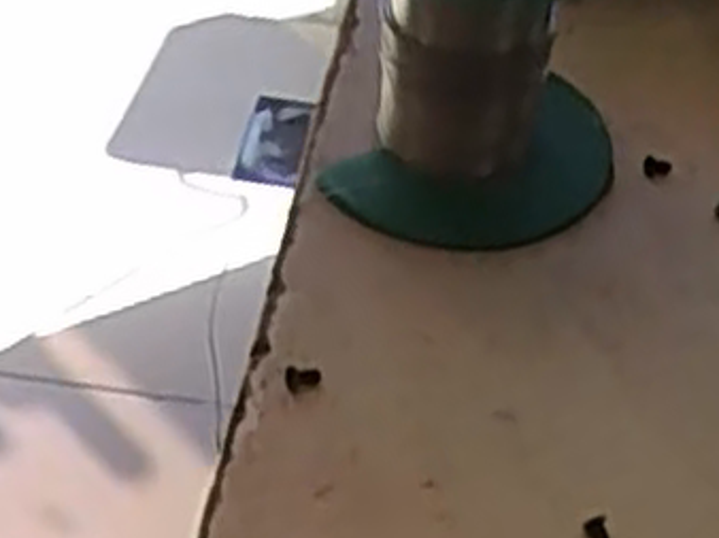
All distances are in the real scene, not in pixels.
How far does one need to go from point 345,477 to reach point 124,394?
38.22 inches

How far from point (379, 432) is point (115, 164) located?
1.102 m

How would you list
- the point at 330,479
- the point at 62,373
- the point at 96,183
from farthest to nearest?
1. the point at 96,183
2. the point at 62,373
3. the point at 330,479

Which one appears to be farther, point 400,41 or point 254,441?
point 400,41

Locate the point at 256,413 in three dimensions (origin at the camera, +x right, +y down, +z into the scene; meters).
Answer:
(-0.019, 0.027, 0.274)

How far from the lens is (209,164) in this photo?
53.49 inches

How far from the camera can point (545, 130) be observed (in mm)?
318

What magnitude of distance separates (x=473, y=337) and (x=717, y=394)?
0.048m

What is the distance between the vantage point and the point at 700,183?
0.326 m

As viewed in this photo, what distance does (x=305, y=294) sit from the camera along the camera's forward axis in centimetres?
29.4

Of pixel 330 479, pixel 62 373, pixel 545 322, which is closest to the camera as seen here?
pixel 330 479

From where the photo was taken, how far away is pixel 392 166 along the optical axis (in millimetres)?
315

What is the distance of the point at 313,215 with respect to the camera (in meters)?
0.311

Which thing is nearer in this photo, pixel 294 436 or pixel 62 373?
pixel 294 436

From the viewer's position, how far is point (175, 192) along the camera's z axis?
4.498ft

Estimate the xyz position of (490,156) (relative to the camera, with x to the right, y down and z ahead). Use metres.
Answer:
(0.028, -0.024, 0.314)

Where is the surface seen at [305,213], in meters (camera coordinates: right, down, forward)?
(-0.011, -0.012, 0.310)

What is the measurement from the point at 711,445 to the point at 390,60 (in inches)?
4.11

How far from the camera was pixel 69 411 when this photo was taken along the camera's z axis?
1.200m

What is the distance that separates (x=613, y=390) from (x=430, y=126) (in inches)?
2.76

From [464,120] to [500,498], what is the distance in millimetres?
85

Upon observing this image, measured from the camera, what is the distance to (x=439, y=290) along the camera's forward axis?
0.983 feet

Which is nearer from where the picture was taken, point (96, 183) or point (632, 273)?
point (632, 273)
